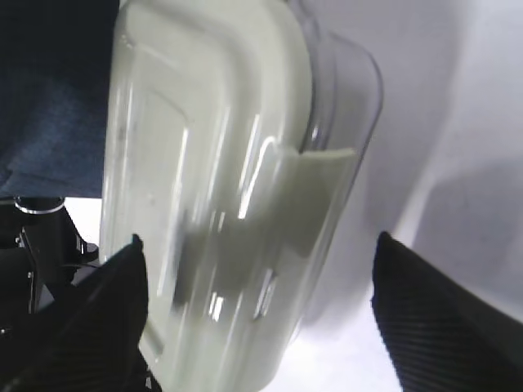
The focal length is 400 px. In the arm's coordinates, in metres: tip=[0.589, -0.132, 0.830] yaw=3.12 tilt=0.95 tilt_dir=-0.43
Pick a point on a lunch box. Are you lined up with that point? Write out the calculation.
Lunch box: at (213, 205)
Going straight down, the gripper lands at: (259, 265)
Gap right in the image ≈ 0.001 m
Gap up in the image ≈ 0.020 m
Image right, in the arm's axes = (cos(yaw), sin(yaw)) = (cos(3.12), sin(3.12)) = (-1.000, 0.022)
Image up, in the arm's axes = (-sin(yaw), cos(yaw)) = (-0.022, -1.000)
Move = gap right × image right + gap up × image up = 0.001 × (-1.000, 0.022) + 0.020 × (-0.022, -1.000) = (-0.001, -0.020) m
Target = tip + move = (0.589, -0.132) + (-0.001, -0.020) = (0.588, -0.152) m
Distance to move = √((-0.001)² + (-0.020)²) = 0.02002 m
Lined up (within 0.02 m)? 0.02002 ≥ 0.02, so no
